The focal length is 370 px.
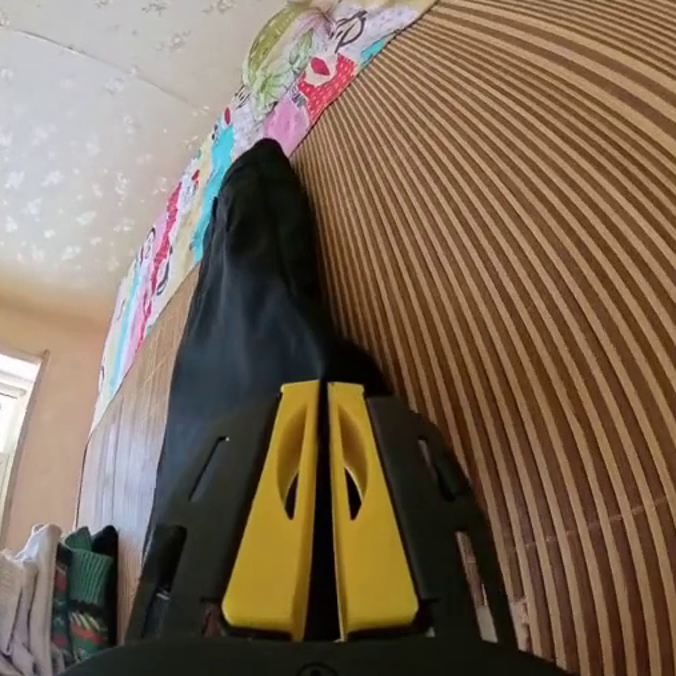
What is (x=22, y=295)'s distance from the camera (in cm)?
141.0

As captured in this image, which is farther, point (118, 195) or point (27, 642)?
point (118, 195)

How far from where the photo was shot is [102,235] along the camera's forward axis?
129.2 centimetres

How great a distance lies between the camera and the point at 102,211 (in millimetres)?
1217

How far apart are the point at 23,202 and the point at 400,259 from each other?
1.576 meters

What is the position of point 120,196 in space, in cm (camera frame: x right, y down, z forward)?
(-77.8, -54.1, 119.3)

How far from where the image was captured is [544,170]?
175 millimetres

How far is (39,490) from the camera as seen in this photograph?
3.859 feet

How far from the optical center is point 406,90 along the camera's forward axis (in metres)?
0.308

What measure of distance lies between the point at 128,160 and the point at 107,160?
7.8 cm

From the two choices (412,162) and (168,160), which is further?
(168,160)

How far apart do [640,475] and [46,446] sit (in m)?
1.853

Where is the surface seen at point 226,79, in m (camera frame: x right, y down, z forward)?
(-0.320, -0.791, 0.967)

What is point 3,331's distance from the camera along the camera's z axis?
1352mm

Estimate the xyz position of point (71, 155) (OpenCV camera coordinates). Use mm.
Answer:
(-893, -665, 1020)

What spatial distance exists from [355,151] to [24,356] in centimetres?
181.8

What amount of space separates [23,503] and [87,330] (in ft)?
2.894

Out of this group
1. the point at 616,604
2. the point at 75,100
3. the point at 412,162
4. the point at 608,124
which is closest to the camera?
the point at 616,604

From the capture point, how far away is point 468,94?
0.797 ft

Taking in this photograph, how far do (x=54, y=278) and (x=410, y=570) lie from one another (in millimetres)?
1874

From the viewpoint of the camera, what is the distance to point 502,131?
20.6 centimetres

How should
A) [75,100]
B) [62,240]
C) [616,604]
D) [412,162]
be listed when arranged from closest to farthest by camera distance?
[616,604]
[412,162]
[75,100]
[62,240]

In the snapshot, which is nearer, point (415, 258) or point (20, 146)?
point (415, 258)
